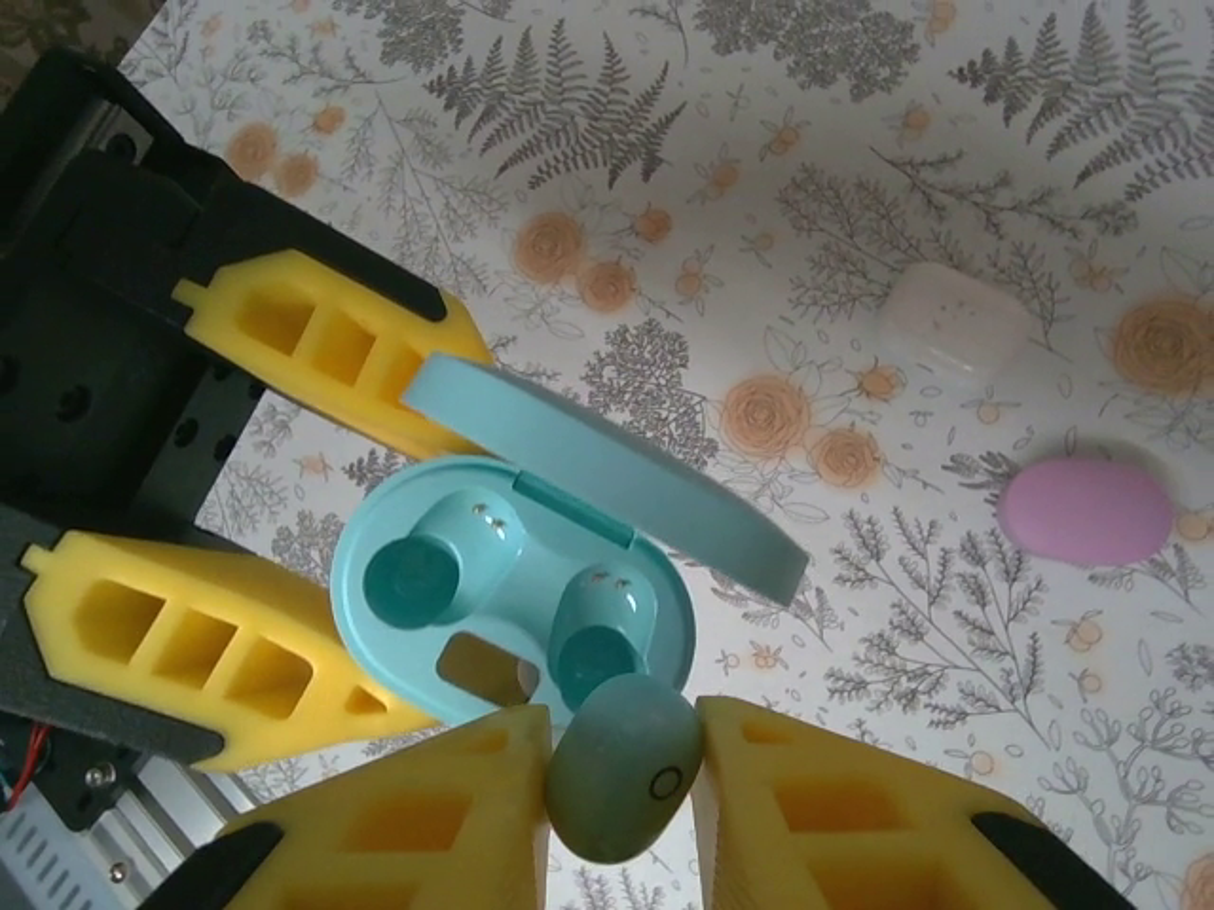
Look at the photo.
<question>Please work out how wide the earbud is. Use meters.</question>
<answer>0.015 m</answer>
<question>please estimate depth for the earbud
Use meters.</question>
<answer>0.080 m</answer>
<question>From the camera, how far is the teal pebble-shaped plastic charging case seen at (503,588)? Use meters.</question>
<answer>0.115 m</answer>
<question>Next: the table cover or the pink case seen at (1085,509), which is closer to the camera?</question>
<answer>The pink case</answer>
